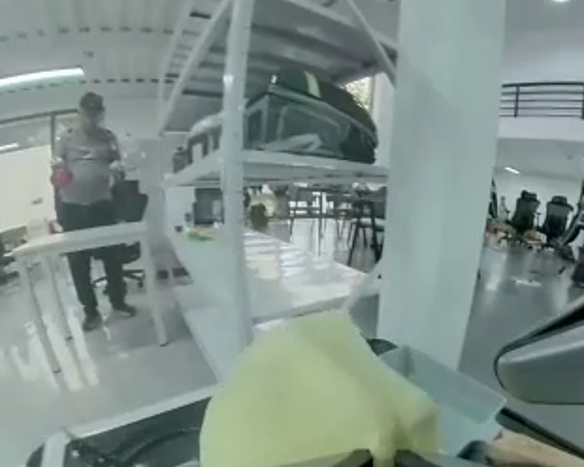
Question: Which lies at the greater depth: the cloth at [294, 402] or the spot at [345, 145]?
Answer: the spot at [345, 145]

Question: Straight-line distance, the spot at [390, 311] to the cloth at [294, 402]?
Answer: 80.4 centimetres

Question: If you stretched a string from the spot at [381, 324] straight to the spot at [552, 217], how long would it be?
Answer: 518.5 centimetres

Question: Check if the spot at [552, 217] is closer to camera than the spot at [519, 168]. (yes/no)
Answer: yes

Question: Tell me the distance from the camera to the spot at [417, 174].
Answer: 73.8 centimetres

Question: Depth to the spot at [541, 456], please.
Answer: 14.8 centimetres

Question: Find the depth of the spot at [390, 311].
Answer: 83.0 centimetres

